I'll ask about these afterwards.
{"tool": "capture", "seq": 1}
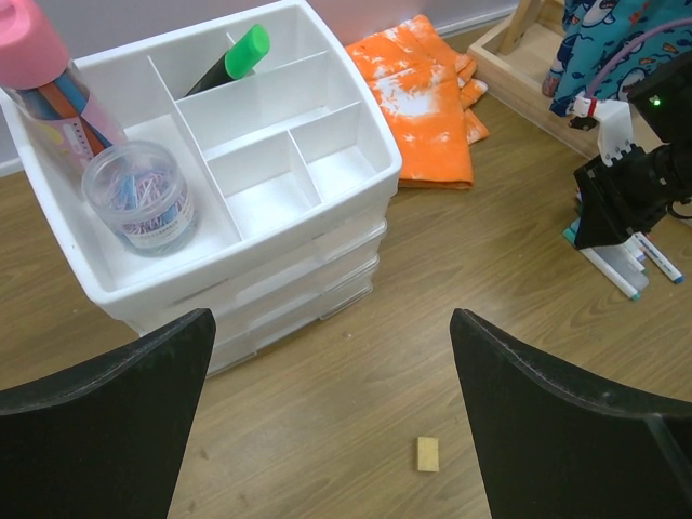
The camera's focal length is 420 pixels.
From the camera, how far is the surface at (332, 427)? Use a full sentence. The distance from the camera to the surface at (332, 427) is 44.8cm.
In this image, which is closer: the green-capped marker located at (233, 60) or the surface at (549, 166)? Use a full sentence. When the green-capped marker located at (233, 60) and the surface at (549, 166) are compared by distance to the camera, the closer is the green-capped marker located at (233, 60).
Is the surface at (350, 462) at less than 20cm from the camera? No
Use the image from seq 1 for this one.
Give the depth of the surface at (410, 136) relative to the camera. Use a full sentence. The surface at (410, 136) has a depth from the camera of 60.6cm.
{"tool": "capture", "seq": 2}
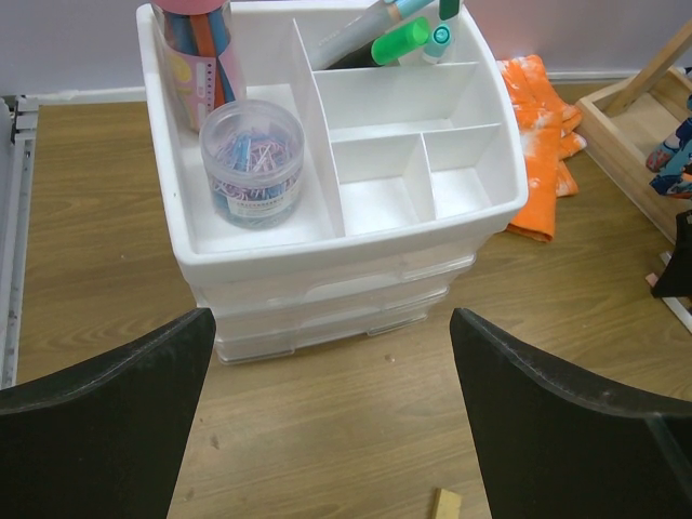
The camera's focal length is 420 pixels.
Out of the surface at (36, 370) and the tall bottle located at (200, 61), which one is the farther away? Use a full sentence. Checking the surface at (36, 370) against the tall bottle located at (200, 61), the farther from the camera turns out to be the surface at (36, 370).
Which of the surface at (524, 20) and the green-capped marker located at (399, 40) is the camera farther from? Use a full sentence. Of the two, the surface at (524, 20) and the green-capped marker located at (399, 40), the farther is the surface at (524, 20).
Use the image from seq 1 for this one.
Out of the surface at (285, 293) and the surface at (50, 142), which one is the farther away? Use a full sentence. As for the surface at (285, 293) and the surface at (50, 142), the farther away is the surface at (285, 293).
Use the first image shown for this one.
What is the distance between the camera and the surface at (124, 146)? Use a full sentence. The picture puts the surface at (124, 146) at a depth of 27.6cm.
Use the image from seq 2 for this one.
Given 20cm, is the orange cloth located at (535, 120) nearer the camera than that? No
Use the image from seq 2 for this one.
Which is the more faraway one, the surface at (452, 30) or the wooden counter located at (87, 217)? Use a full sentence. Comparing the surface at (452, 30) with the wooden counter located at (87, 217), the object at greater depth is the wooden counter located at (87, 217).
